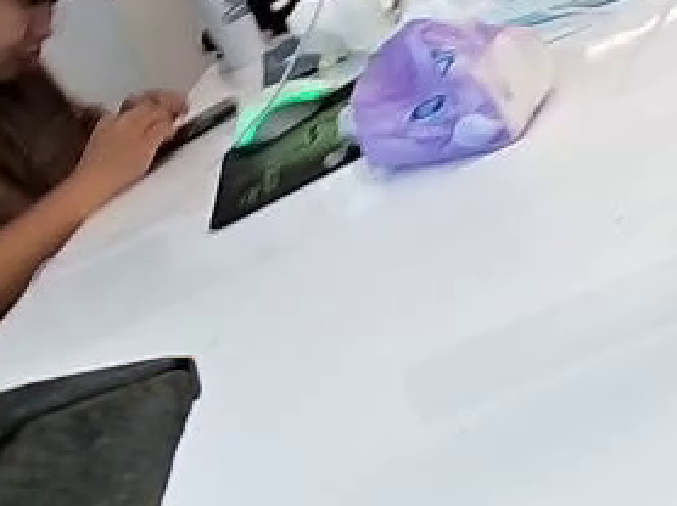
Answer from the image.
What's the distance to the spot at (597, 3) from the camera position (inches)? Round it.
The camera is 26 inches from the spot at (597, 3).
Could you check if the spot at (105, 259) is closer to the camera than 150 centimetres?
yes
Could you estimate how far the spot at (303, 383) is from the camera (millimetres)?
Depth: 334 millimetres.
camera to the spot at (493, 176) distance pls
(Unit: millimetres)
About 433 millimetres from the camera.
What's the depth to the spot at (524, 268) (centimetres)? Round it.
It's about 32 centimetres away.
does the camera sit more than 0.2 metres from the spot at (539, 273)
yes
